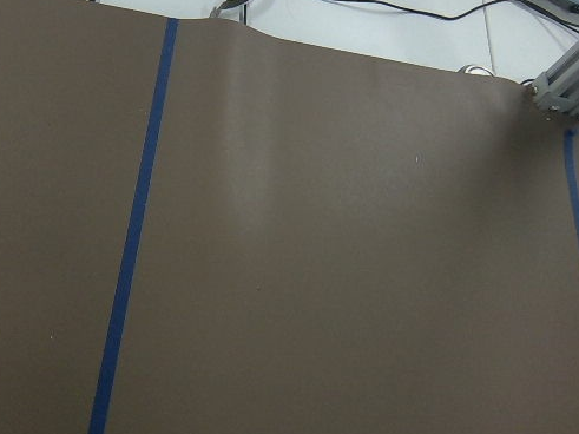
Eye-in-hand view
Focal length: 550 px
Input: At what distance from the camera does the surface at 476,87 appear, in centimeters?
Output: ~55.5 centimeters
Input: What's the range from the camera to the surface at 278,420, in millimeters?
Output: ~388 millimeters
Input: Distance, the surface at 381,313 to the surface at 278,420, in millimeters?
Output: ~115 millimeters
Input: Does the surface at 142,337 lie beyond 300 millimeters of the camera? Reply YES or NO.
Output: YES
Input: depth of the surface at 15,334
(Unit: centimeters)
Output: ~36.7 centimeters
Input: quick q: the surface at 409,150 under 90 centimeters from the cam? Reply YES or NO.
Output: YES
